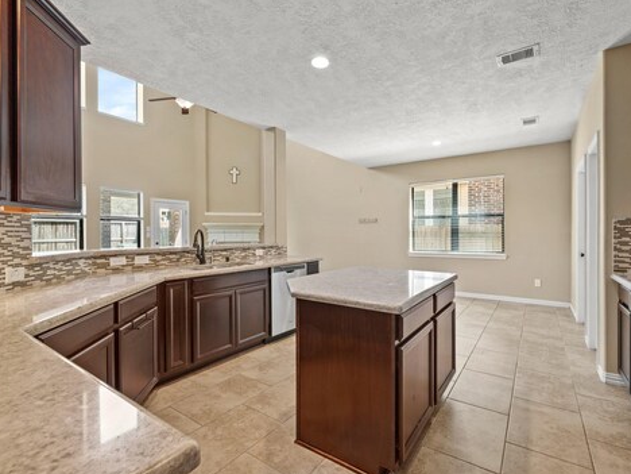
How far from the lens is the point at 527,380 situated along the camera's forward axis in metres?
2.53

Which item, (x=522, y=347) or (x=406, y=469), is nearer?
(x=406, y=469)

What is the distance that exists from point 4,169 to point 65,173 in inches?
16.4

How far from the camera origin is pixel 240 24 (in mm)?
2108

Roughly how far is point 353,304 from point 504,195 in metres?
4.63

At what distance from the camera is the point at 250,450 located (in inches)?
72.9

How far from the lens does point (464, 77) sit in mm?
2724

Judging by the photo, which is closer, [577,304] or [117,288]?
[117,288]

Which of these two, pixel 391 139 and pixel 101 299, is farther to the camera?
pixel 391 139

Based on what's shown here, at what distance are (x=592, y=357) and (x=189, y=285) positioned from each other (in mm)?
3693

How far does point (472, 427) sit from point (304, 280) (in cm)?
139

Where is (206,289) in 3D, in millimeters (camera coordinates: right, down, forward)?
(-914, 443, 2825)

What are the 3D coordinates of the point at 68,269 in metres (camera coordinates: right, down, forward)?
(-1.75, 0.22, 2.41)

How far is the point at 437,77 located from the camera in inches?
108

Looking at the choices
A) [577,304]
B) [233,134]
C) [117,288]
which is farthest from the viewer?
[233,134]

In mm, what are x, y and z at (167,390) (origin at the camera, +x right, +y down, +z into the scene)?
(-1097, 1150, 2525)

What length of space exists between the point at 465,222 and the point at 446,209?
1.30 ft

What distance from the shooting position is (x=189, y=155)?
7.91m

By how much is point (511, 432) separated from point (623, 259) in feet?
5.13

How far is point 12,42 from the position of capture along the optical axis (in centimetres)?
158

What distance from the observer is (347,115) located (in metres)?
3.71

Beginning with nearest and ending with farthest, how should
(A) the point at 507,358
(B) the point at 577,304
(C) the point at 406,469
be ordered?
1. (C) the point at 406,469
2. (A) the point at 507,358
3. (B) the point at 577,304

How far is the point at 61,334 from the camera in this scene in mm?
1481
